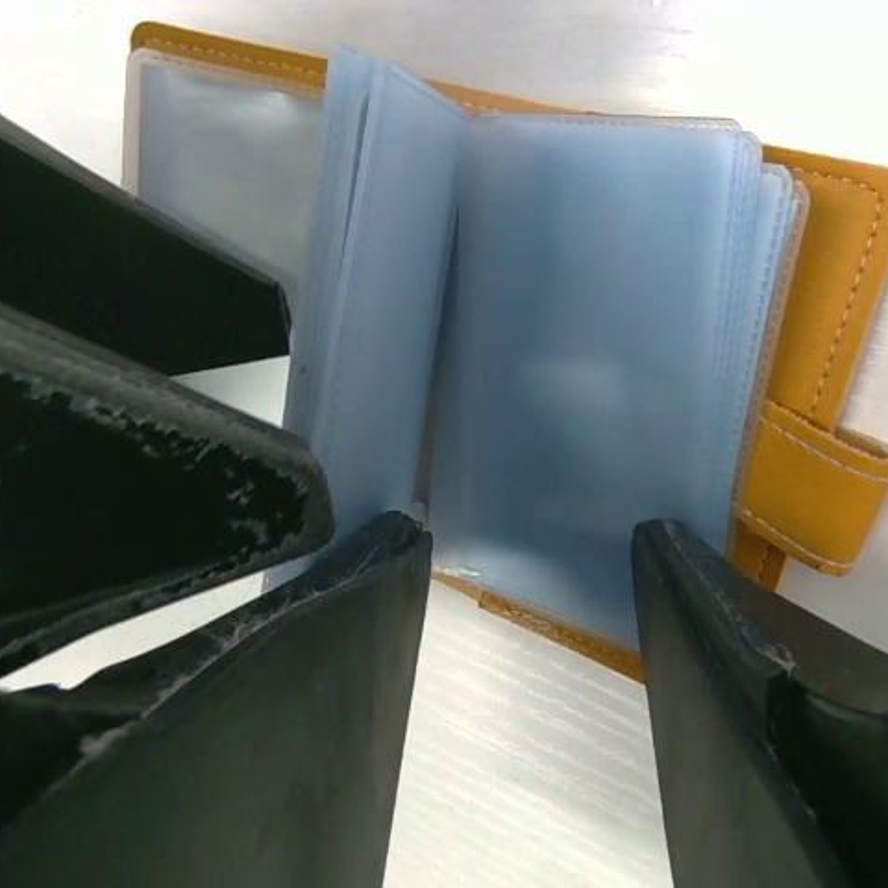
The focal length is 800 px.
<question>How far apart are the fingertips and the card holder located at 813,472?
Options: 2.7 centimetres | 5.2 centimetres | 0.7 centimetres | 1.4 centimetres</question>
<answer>5.2 centimetres</answer>
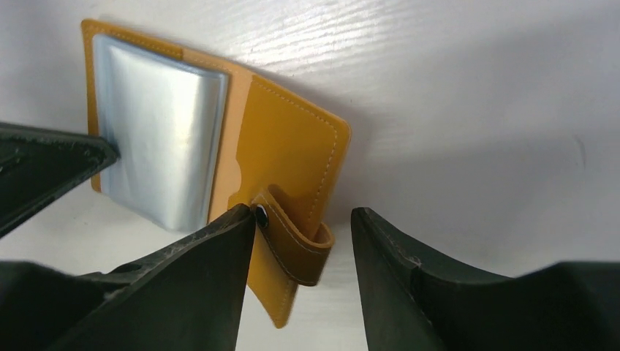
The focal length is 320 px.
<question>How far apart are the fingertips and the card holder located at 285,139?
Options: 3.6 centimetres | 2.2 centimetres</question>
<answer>3.6 centimetres</answer>
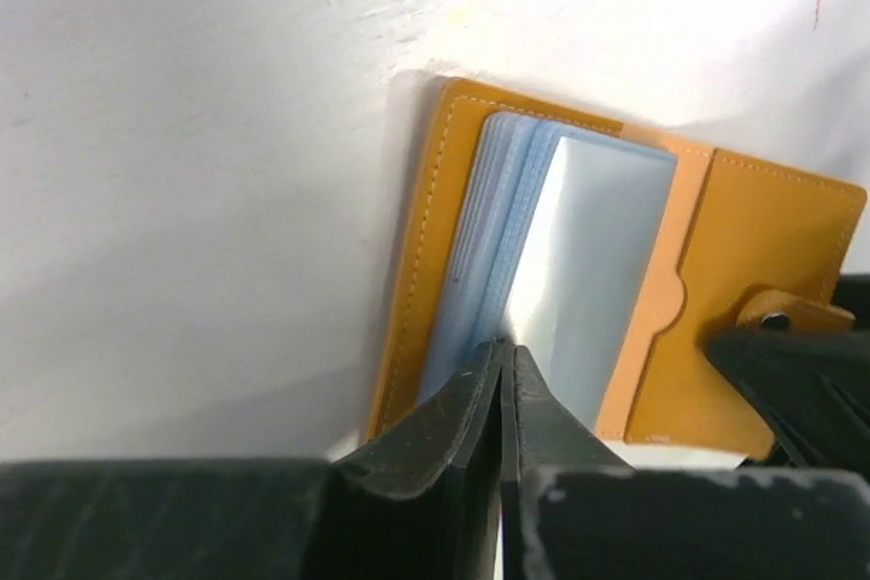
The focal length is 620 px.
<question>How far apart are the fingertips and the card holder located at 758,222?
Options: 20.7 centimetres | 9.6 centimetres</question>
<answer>9.6 centimetres</answer>
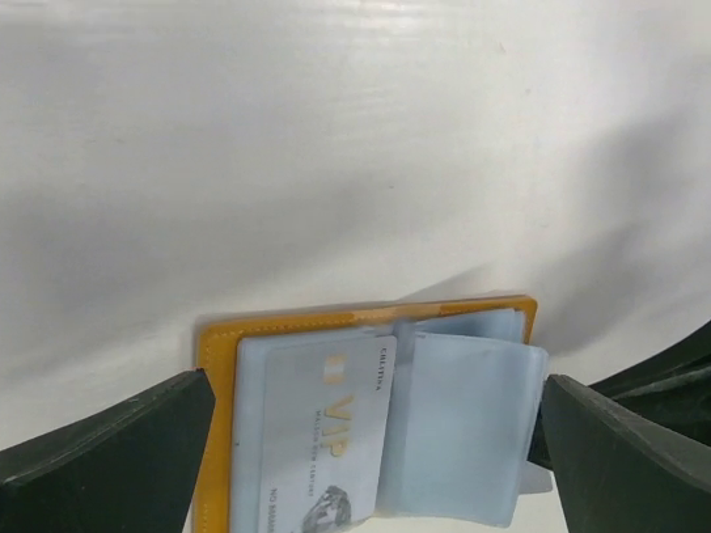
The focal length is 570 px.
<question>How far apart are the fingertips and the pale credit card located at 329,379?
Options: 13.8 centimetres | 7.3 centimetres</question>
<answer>7.3 centimetres</answer>
